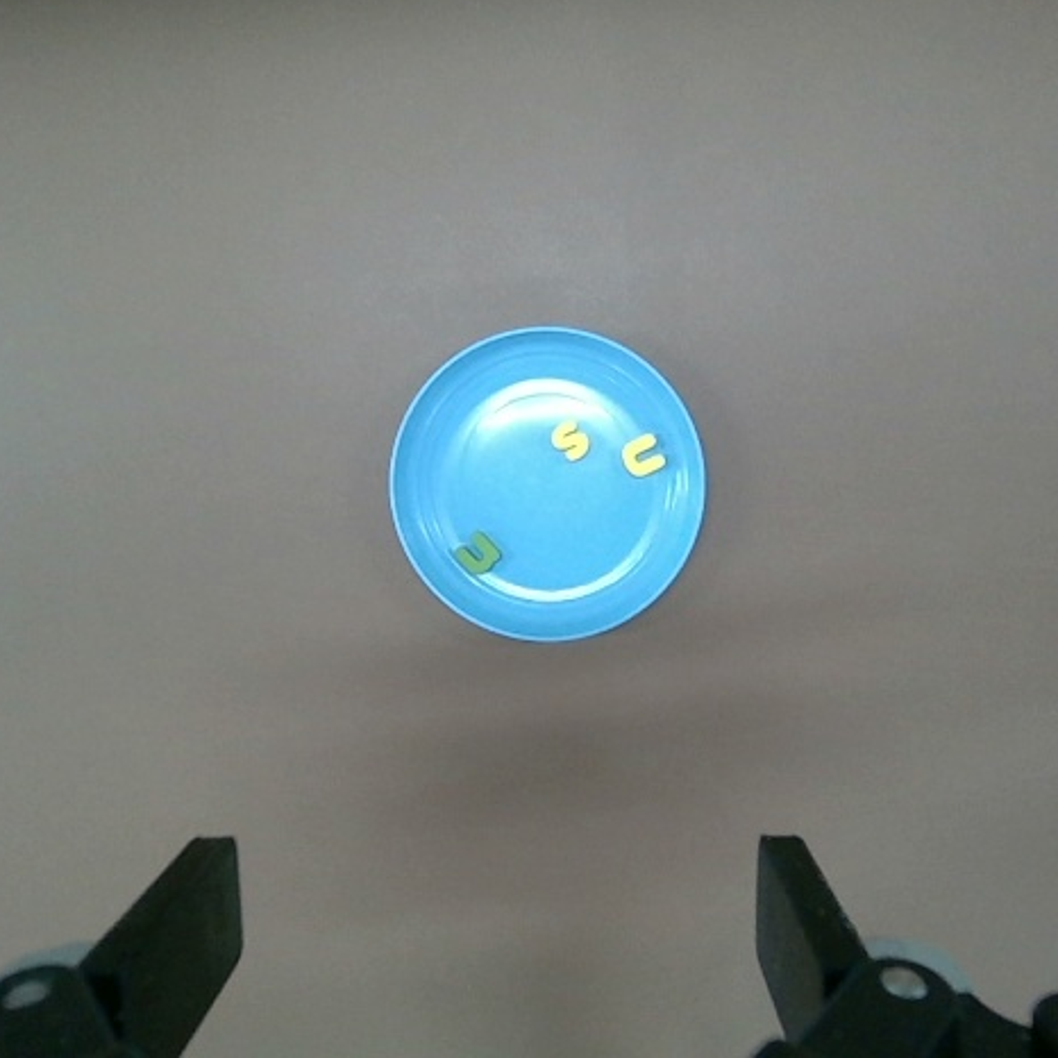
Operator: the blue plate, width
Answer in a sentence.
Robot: Width-wise, the blue plate comes in at 7.8 inches.
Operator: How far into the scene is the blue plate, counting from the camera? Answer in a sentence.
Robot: The distance from the camera to the blue plate is 22.5 inches.
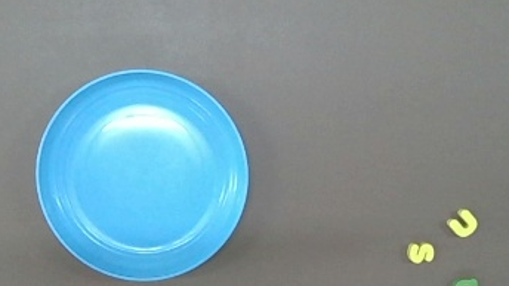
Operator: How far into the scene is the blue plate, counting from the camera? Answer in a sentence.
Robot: The distance from the camera to the blue plate is 21.8 inches.
